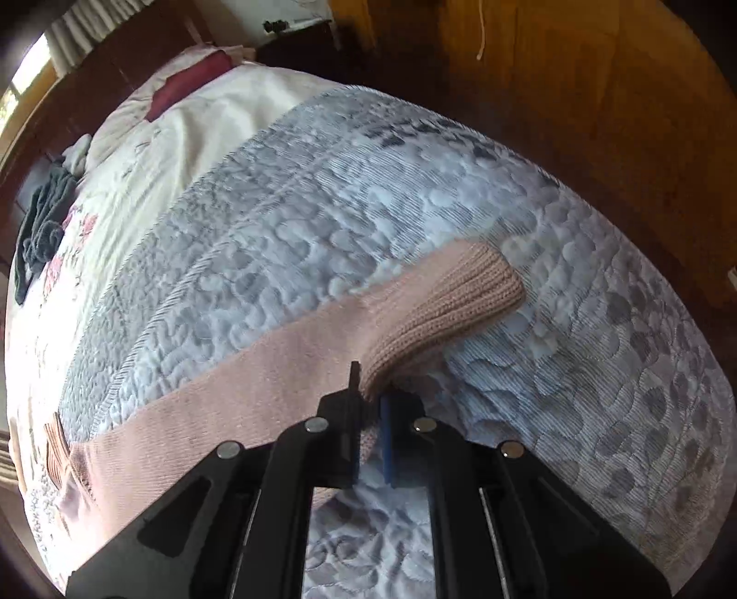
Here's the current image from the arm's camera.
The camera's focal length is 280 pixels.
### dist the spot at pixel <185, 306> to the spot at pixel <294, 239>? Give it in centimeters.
10.6 cm

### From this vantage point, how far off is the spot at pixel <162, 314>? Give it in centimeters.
19.6 cm

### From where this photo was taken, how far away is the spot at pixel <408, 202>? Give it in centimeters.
17.4 cm

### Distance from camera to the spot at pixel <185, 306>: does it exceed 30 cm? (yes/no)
no

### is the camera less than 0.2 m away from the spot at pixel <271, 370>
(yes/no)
yes

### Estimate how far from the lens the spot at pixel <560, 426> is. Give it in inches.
4.8 in

